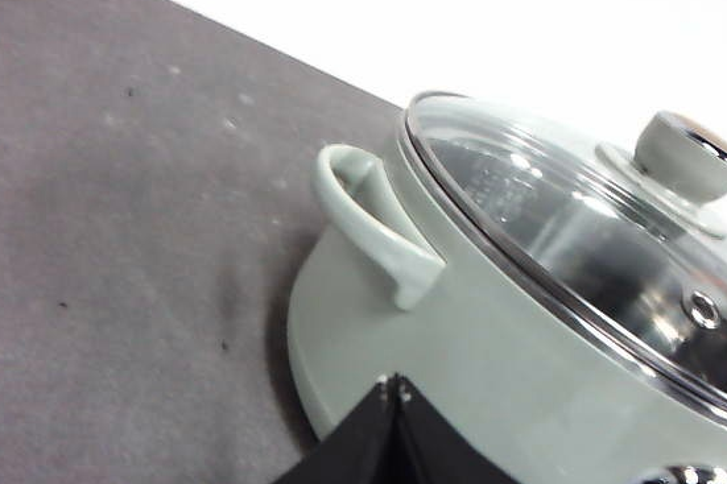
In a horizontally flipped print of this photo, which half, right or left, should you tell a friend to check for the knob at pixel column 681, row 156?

left

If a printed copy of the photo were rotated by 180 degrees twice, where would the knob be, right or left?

right

